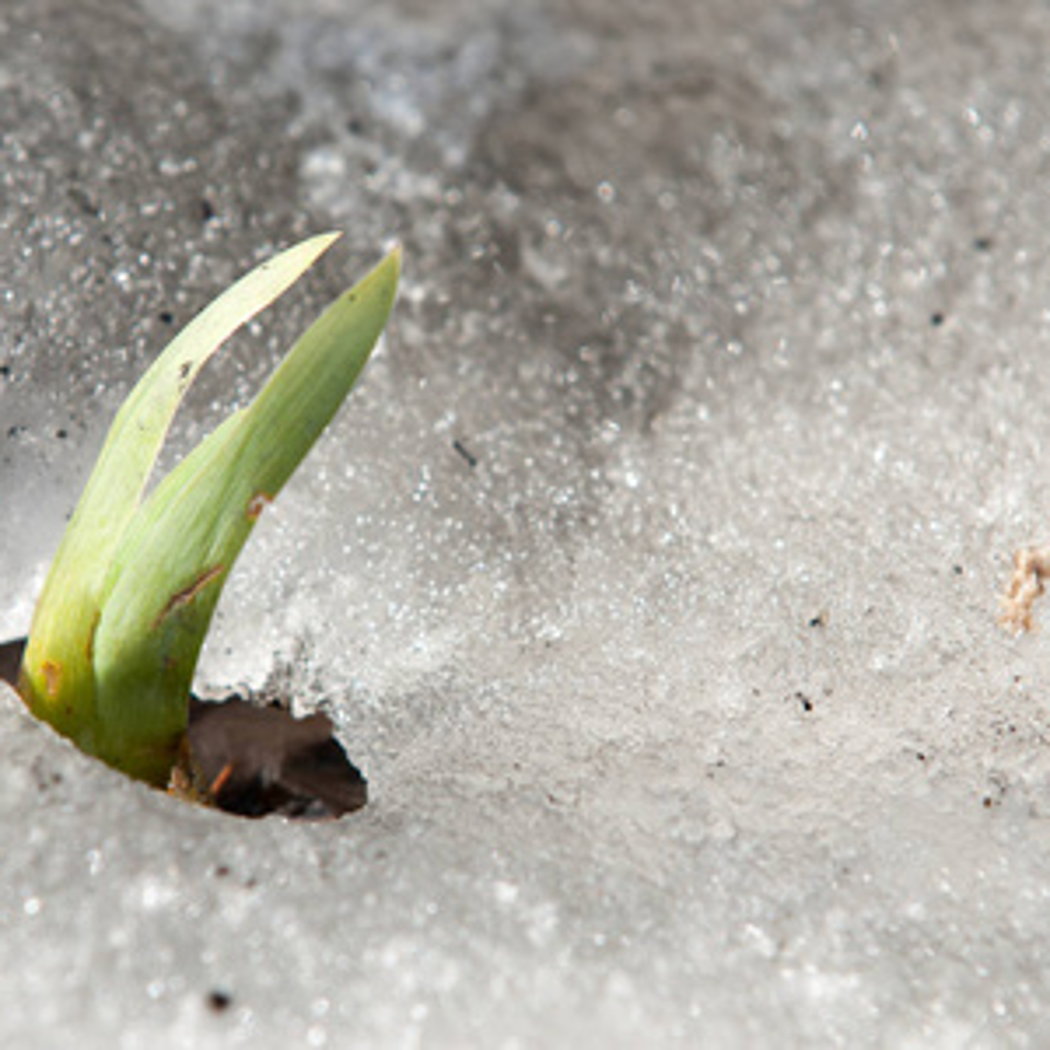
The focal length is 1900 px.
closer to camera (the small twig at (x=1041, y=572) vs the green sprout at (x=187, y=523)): The green sprout.
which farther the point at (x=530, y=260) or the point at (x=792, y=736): The point at (x=530, y=260).
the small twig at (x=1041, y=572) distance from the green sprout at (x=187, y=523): 12 centimeters.
